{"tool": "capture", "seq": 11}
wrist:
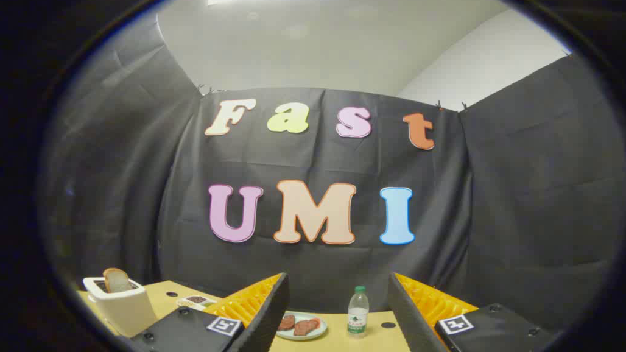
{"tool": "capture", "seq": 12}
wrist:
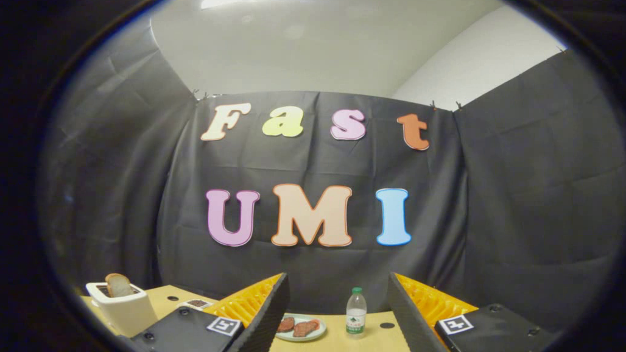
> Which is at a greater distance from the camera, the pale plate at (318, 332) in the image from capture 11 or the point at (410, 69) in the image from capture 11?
the point at (410, 69) in the image from capture 11
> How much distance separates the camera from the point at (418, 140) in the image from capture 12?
40.3 in
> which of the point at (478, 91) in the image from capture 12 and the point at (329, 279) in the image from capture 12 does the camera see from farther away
the point at (478, 91) in the image from capture 12
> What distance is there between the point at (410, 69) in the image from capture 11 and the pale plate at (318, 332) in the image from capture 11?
110.4 in
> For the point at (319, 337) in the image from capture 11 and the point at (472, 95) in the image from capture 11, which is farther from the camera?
the point at (472, 95) in the image from capture 11
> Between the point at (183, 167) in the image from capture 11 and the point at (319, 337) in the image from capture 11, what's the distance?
44.4 in
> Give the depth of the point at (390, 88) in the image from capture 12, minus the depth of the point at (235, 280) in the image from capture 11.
61.7 in
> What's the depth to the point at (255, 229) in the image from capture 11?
34.1 in
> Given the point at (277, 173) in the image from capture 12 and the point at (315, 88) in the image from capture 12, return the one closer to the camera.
the point at (277, 173) in the image from capture 12
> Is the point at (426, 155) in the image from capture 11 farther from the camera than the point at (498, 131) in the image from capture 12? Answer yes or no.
yes
